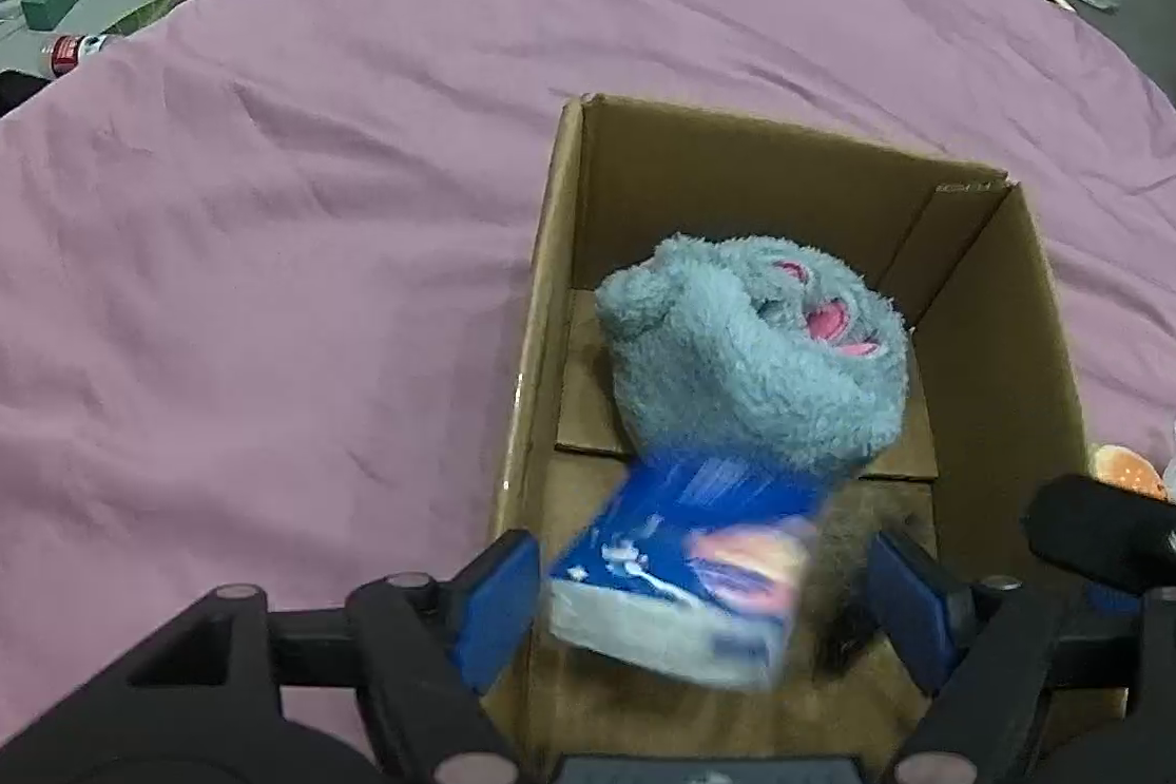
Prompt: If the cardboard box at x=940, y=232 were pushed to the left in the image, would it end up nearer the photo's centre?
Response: yes

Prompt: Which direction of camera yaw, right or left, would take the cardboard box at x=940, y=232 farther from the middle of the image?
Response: left

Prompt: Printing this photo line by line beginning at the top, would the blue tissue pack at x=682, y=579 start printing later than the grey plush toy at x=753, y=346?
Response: yes

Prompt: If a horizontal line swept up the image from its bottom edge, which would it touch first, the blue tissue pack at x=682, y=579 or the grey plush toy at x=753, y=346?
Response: the blue tissue pack

